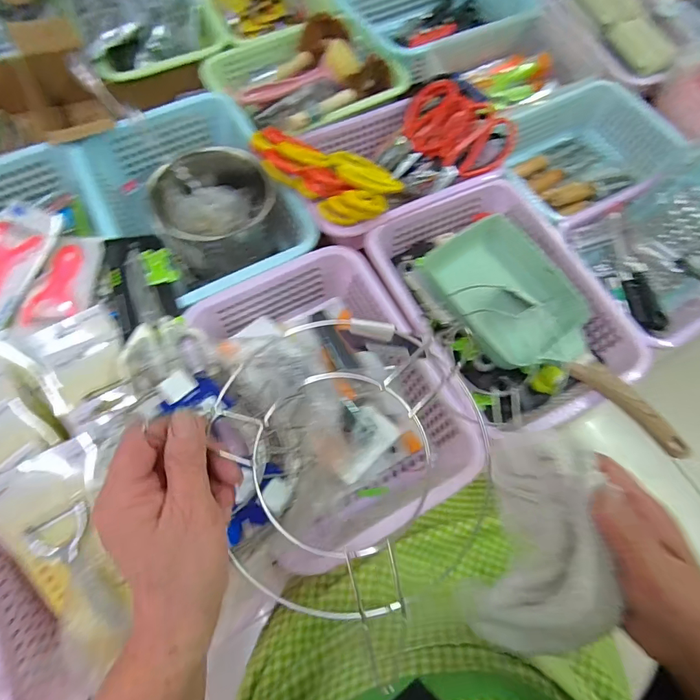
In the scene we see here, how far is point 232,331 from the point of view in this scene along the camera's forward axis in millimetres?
560

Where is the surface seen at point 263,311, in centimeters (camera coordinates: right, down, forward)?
(-11.8, -5.3, 57.4)

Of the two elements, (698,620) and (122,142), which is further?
(122,142)

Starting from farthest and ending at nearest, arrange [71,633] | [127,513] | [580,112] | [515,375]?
[580,112] → [515,375] → [71,633] → [127,513]

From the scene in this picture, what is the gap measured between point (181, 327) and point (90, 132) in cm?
36.3

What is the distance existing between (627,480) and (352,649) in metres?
0.254

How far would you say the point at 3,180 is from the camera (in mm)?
645

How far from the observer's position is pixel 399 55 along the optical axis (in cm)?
76.3

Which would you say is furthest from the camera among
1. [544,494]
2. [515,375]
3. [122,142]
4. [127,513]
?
[122,142]

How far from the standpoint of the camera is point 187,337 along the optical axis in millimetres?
503

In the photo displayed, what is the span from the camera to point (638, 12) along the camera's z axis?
80.0cm

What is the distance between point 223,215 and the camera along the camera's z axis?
0.591 metres

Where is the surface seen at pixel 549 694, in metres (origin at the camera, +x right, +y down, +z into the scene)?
(0.149, 0.258, 0.315)

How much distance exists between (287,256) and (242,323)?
110 millimetres

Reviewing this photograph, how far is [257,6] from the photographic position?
86.7 centimetres

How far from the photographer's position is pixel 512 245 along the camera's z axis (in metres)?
0.573

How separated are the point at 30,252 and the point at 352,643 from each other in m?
0.610

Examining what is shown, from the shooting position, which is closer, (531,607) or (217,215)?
(531,607)

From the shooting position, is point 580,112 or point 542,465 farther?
point 580,112

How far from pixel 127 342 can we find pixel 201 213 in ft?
0.674

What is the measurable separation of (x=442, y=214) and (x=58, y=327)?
53.8cm

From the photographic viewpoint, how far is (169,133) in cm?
67.2

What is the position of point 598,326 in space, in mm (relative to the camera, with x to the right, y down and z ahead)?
(331, -32, 563)
